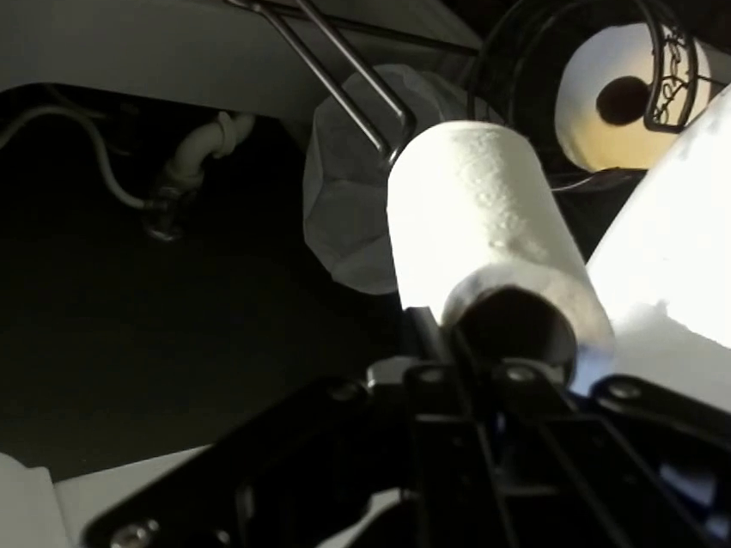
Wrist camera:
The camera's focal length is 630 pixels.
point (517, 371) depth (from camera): 13.2 cm
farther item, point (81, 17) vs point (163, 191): Point (163, 191)
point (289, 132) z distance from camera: 115.3 cm
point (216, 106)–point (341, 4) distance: 30.1 cm
